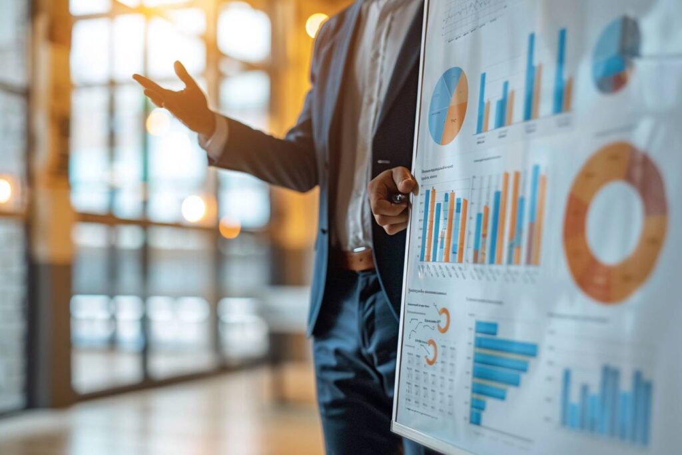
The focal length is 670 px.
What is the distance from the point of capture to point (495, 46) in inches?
37.5

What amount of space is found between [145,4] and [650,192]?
5095 millimetres

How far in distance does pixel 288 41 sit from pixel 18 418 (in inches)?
168

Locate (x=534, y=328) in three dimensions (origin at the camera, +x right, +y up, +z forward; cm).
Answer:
(24, -12, 81)

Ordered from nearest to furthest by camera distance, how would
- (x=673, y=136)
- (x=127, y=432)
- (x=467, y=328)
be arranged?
(x=673, y=136) → (x=467, y=328) → (x=127, y=432)

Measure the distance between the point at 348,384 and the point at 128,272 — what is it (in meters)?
4.12

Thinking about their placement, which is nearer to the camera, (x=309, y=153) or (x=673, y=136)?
(x=673, y=136)

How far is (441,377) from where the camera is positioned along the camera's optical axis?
98cm

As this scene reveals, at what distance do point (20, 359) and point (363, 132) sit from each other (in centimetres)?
359

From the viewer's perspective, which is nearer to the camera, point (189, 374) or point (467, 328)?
point (467, 328)

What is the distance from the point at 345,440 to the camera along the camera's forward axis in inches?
52.7

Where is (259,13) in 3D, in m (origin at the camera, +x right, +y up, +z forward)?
(-0.80, 2.10, 6.58)

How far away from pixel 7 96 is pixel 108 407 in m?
2.05

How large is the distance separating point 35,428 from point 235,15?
4109mm

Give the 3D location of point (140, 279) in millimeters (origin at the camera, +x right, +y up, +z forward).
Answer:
(-1553, -402, 5168)

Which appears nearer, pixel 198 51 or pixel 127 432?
pixel 127 432

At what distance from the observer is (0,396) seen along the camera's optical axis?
3990 mm

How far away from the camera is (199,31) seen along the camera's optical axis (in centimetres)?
579

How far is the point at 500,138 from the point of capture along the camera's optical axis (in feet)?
3.00

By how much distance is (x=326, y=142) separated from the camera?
1.42 m

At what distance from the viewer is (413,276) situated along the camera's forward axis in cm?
110

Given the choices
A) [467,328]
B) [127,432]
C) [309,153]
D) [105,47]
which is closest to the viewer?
[467,328]

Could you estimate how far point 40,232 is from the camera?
4160mm
